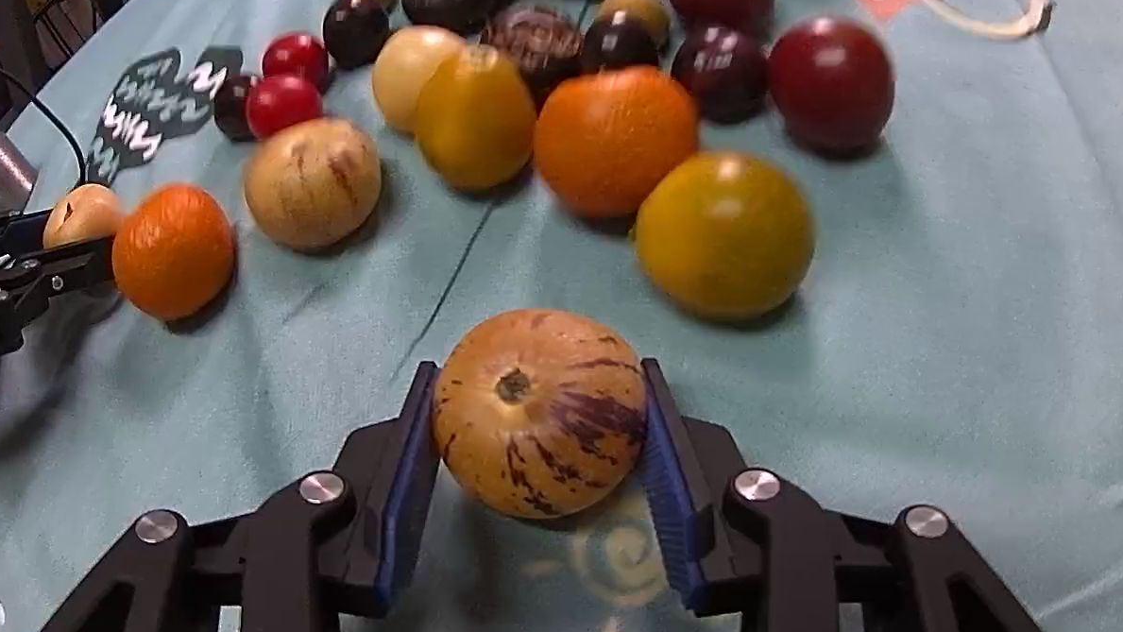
Side to side, the width of the striped melon-like fruit at pixel (536, 395) is about 3.8cm.
Weighing the striped melon-like fruit at pixel (536, 395) against the pale round fruit at pixel (315, 178) for camera distance, the nearer is the striped melon-like fruit.
